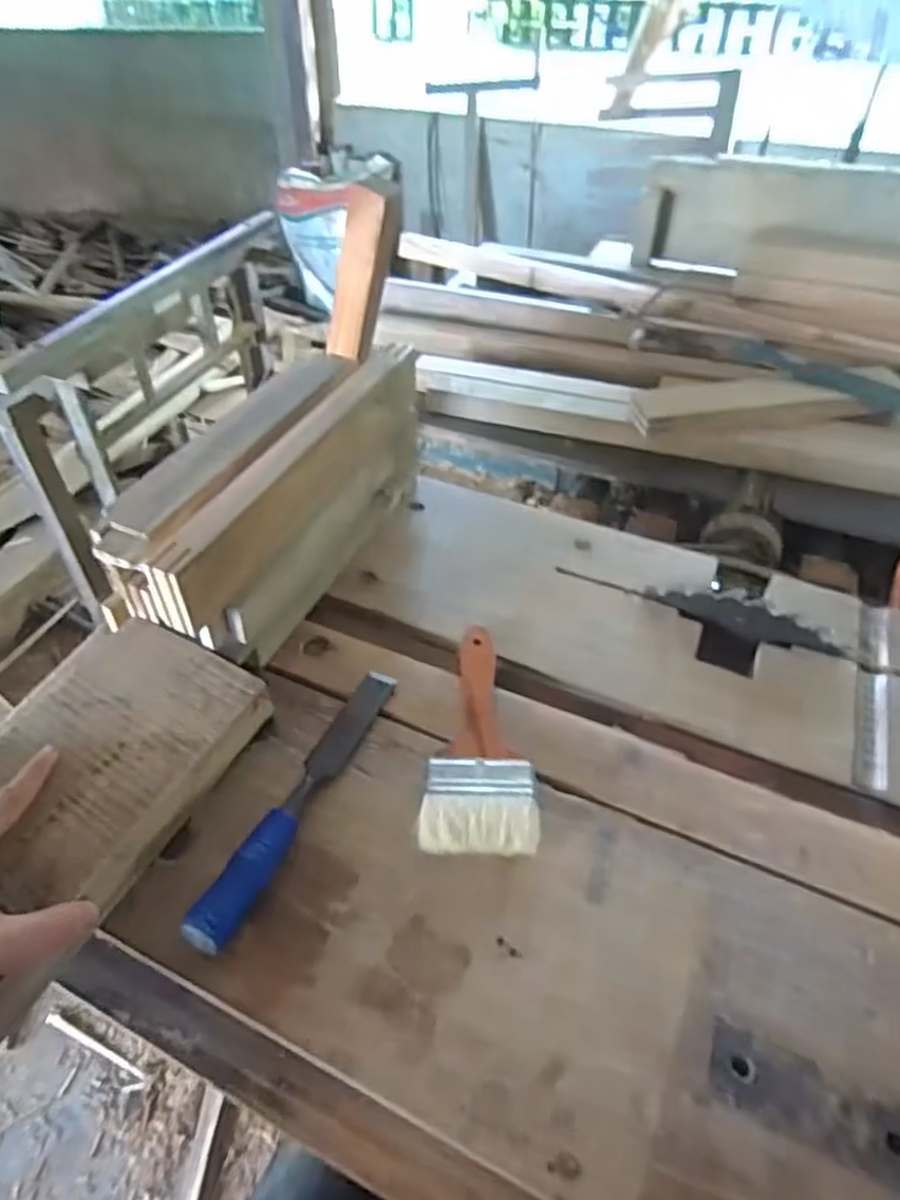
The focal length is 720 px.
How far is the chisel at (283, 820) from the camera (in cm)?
48.0
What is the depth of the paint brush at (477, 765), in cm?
51.9
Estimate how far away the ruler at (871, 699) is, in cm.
55.5
